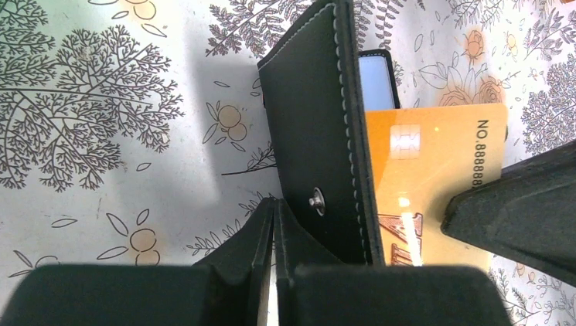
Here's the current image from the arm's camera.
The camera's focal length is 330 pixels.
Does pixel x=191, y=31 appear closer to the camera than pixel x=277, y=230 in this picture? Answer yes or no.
No.

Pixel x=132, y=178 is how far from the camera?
125 millimeters.

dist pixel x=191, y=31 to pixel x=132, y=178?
64 millimeters.

